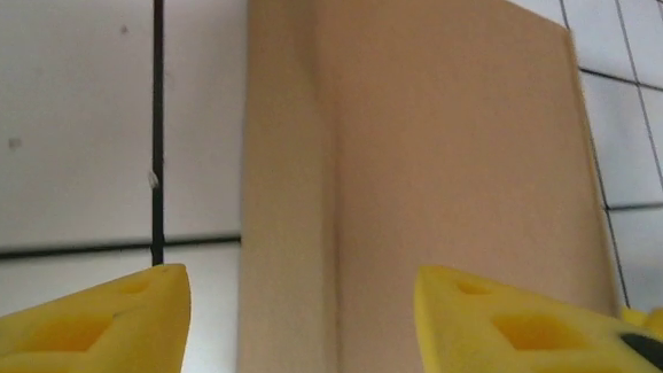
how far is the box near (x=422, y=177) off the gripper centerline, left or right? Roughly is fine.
right: 41 mm
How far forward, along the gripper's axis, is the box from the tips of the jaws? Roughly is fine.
58 mm
